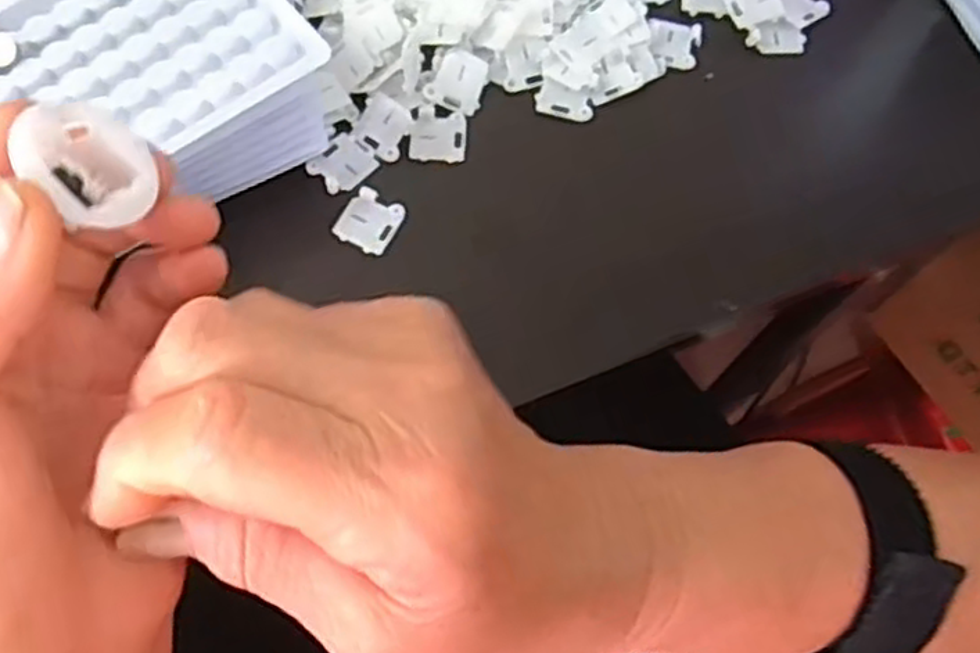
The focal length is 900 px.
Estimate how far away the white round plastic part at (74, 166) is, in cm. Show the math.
Opposite edges: (10, 165), (158, 165)
Physical size ≈ 3.4 cm
Size in the image = 158 - 10 = 148 px
Distance from the camera = focal length * physical size / size in the image = 900 * 3.4 / 148 = 20.7 cm
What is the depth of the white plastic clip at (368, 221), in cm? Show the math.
Opposite edges: (372, 188), (342, 242)
Physical size ≈ 2.2 cm
Size in the image = sqrt((372 - 342)^2 + (242 - 188)^2) = 62 px
Distance from the camera = focal length * physical size / size in the image = 900 * 2.2 / 62 = 31.9 cm
